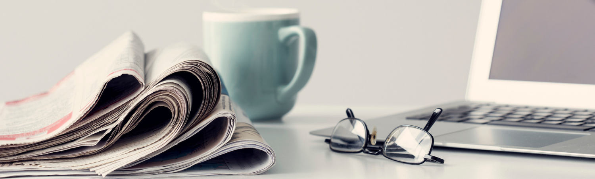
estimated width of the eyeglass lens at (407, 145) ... 4.2 cm.
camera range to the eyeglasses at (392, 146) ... 57.0 cm.
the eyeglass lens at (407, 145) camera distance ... 56.0 cm.
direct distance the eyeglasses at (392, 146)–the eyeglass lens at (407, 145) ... 1.6 cm.
